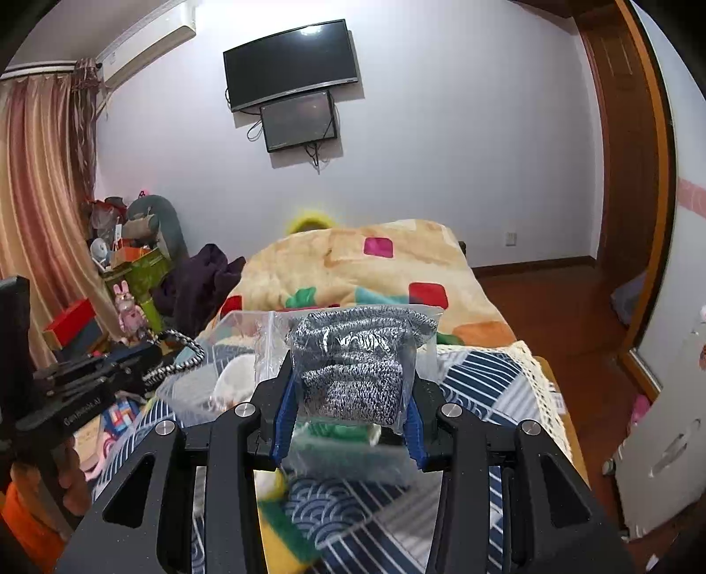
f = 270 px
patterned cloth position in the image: <481, 389>
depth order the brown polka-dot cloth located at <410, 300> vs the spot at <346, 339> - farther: No brown polka-dot cloth in this image.
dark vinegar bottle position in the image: Not visible.
